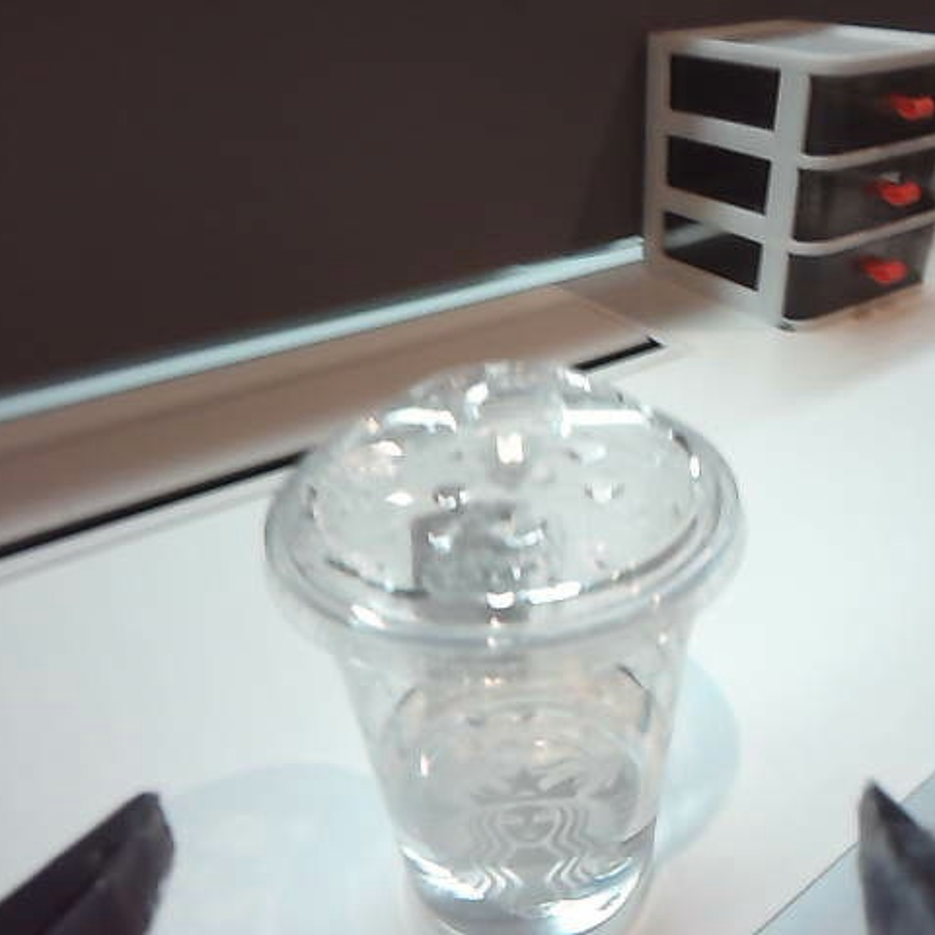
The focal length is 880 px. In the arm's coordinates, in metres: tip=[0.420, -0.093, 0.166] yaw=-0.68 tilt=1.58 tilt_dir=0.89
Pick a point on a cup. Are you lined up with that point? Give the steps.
Cup: pixel (503, 550)
Going straight down, the gripper lands: below the picture
Error right in the picture ≈ -0.009 m
Error up in the picture ≈ 0.070 m
Picture right, in the arm's axes = (cos(yaw), sin(yaw)) = (cos(-0.68), sin(-0.68)) = (0.778, -0.629)
Picture up, in the arm's axes = (-sin(yaw), cos(yaw)) = (0.629, 0.778)
Move = error right * picture right + error up * picture up = -0.009 * (0.778, -0.629) + 0.070 * (0.629, 0.778) = (0.037, 0.060) m
New position = tip + move = (0.420, -0.093) + (0.037, 0.060) = (0.457, -0.033) m
Length of the move = sqrt(0.037^2 + 0.060^2) = 0.070 m
Lined up (within 0.02 m)? 0.070 >= 0.02, so no
